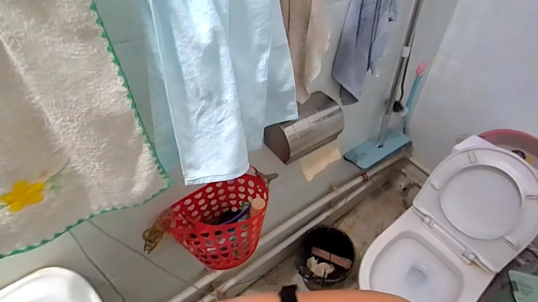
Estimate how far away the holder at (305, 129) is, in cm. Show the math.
Edge pixels: (273, 153), (338, 104)
Physical span ≈ 23.8 cm
Span in the image = √((338 − 273)² + (153 − 104)²) = 81 px
Focal length ≈ 290 px
Depth = focal length × physical span / span in the image = 290 × 23.8 / 81 = 85.2 cm
